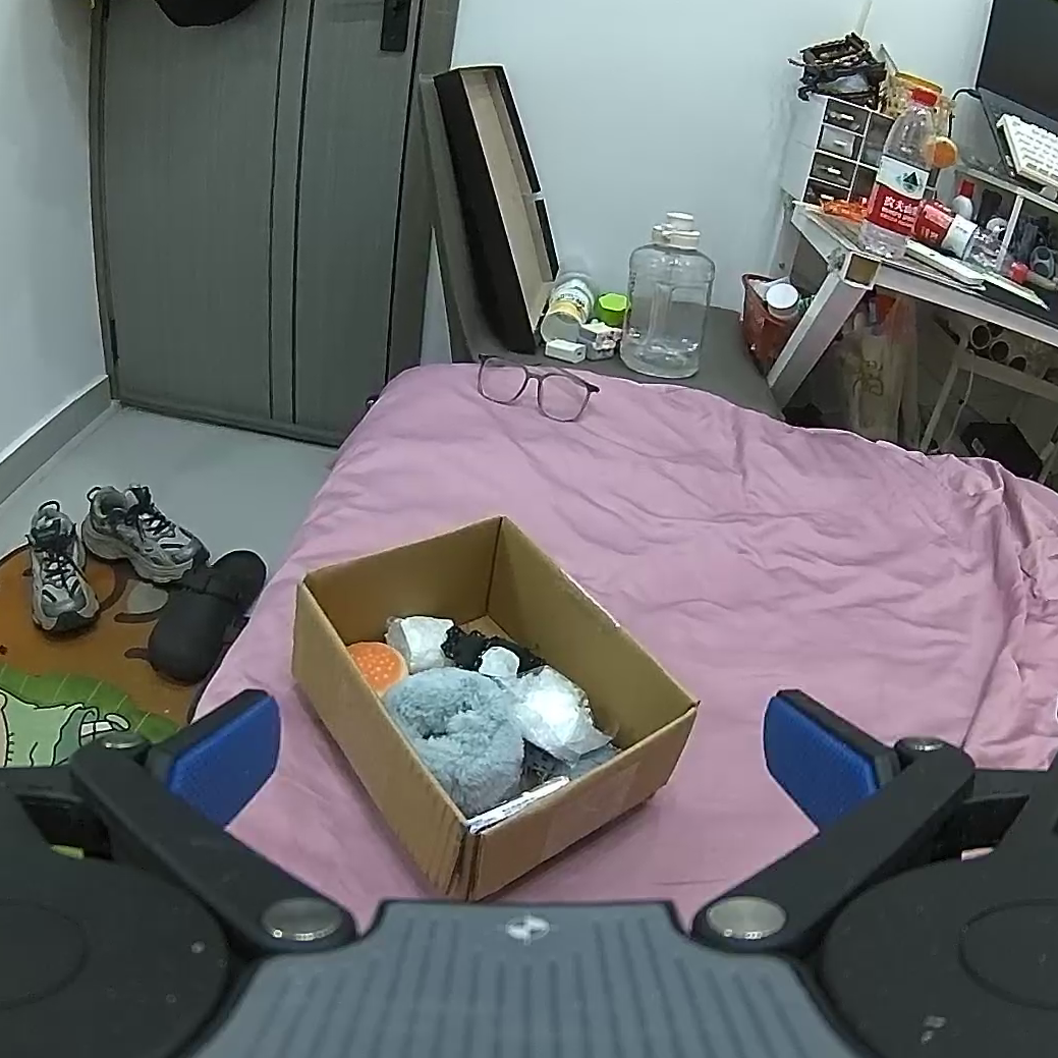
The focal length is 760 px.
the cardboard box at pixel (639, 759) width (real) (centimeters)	18.1
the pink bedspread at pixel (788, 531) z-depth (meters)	0.713
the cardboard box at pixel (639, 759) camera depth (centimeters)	39.0
